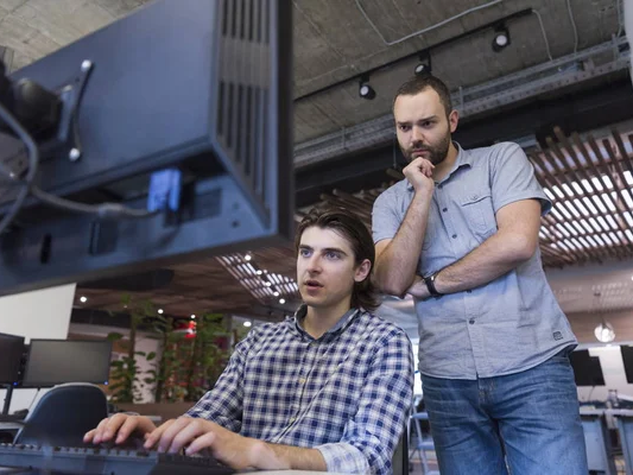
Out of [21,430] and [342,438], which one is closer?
[342,438]

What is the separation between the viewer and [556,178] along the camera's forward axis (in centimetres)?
540

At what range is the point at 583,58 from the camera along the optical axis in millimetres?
3990

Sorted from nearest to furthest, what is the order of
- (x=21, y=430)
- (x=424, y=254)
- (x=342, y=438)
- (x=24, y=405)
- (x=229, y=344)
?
(x=342, y=438)
(x=424, y=254)
(x=21, y=430)
(x=24, y=405)
(x=229, y=344)

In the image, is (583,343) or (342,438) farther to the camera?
(583,343)

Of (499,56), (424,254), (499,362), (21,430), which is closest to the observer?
(499,362)

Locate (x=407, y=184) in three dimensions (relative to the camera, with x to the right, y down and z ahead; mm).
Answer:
(287, -166, 1587)

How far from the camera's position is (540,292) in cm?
132

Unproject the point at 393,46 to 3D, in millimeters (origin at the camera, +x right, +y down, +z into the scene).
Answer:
(646, -1592, 4229)

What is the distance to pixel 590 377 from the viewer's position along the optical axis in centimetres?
594

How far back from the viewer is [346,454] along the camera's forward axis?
904 mm

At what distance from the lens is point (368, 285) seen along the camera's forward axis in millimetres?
1500

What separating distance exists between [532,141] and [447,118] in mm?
3435

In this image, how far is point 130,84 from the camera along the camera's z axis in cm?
60

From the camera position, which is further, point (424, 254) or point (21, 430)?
point (21, 430)

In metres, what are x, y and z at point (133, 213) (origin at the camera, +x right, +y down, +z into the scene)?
(-0.20, -0.03, 0.56)

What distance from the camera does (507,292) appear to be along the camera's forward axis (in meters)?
1.30

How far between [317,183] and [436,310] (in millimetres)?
4358

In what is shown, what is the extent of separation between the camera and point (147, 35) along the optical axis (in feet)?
2.00

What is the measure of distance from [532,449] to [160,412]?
4667 mm

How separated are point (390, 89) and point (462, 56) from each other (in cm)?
73

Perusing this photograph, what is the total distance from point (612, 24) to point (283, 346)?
405cm

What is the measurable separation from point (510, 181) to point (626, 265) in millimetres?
8665
